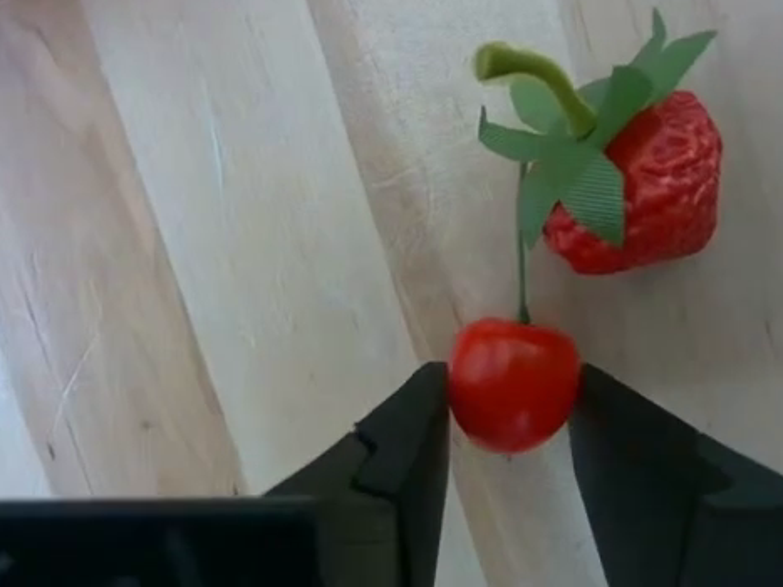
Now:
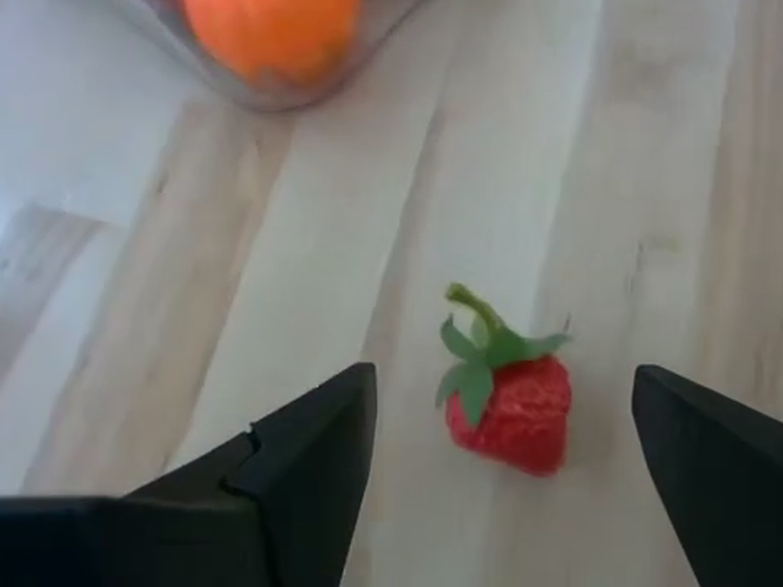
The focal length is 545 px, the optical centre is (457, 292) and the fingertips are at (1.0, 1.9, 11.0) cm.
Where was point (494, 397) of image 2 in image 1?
[628, 185]
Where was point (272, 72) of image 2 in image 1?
out of view
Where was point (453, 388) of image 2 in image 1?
[547, 205]
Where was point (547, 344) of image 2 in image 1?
[674, 64]
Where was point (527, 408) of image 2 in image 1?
[680, 173]
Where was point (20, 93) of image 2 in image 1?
out of view
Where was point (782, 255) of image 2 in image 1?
out of view
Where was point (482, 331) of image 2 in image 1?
[548, 106]
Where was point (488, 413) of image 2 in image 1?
[630, 210]
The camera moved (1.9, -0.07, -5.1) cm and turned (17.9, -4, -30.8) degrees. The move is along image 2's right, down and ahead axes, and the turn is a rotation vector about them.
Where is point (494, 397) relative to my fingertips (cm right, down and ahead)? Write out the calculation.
In image 1: (628, 185)
Lens distortion: small
Without the rotation = (628, 185) rotated by (-17.9, 4, 30.8) degrees = (658, 466)
Parallax in x = 658 - 494 = 164 px
Pixels from centre = 658 - 457 = 201 px
Depth = (focal length * move right - pixels from centre * move ahead) / parallax = (545 * 1.9 - 201 * (-5.1)) / 164 = (1035.5 - (-1025.1)) / 164 = 2060.6 / 164 = 12.6 cm
Right of the camera = (x - centre x) * depth / focal length = (494 - 457) * 12.6 / 545 = 0.9 cm
Down from the camera = (y - centre y) * depth / focal length = (397 - 292) * 12.6 / 545 = 2.4 cm
Offset = (right, down, depth) - fingertips = (0.9, 2.4, 12.6) - (1.0, 1.9, 11.0) = (-0.1, 0.5, 1.6) cm
Between the fingers? maybe
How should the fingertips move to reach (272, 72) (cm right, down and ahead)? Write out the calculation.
In image 1: out of view, so can't triangulate
Estimated depth: about 16.6 cm
Right of the camera = (x - centre x) * depth / focal length = (272 - 457) * 16.6 / 545 = -5.6 cm
Down from the camera = (y - centre y) * depth / focal length = (72 - 292) * 16.6 / 545 = -6.7 cm
Offset = (right, down, depth) - fingertips = (-5.6, -6.7, 16.6) - (1.0, 1.9, 11.0) = (-6.6, -8.6, 5.6) cm
Between the fingers? no
